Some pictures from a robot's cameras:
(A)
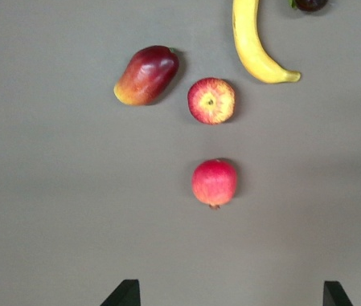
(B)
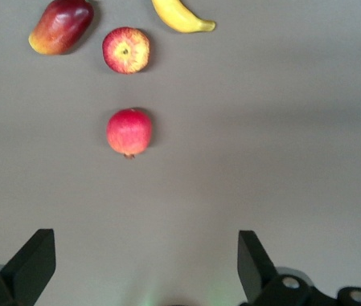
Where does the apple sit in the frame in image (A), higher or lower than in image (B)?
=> lower
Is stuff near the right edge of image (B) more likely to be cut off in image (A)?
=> yes
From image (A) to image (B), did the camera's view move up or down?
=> down
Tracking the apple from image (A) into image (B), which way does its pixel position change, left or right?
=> left
